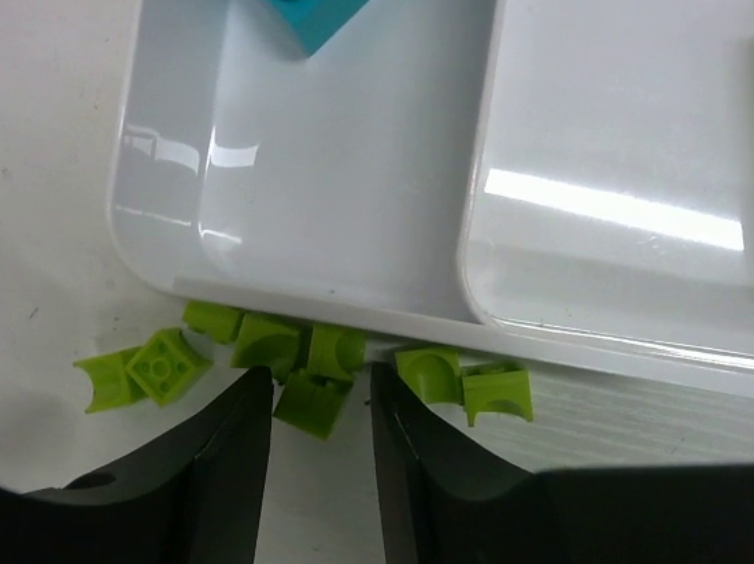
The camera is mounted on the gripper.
(1) From the viewpoint of someone facing the lens, which side is the lime green brick @ [165, 367] on when compared to the small square teal-blue plastic brick @ [317, 2], right or left?
Solution: Right
(2) Drawing a vertical line through the small square teal-blue plastic brick @ [317, 2], how many of the lime green brick @ [165, 367] and the small square teal-blue plastic brick @ [317, 2] lie strictly to its right in the picture: none or one?
Solution: None
(3) With y growing downward, would a filter keeping objects whose y is greater than the y of the small square teal-blue plastic brick @ [317, 2] keep the lime green brick @ [165, 367]?
Solution: Yes
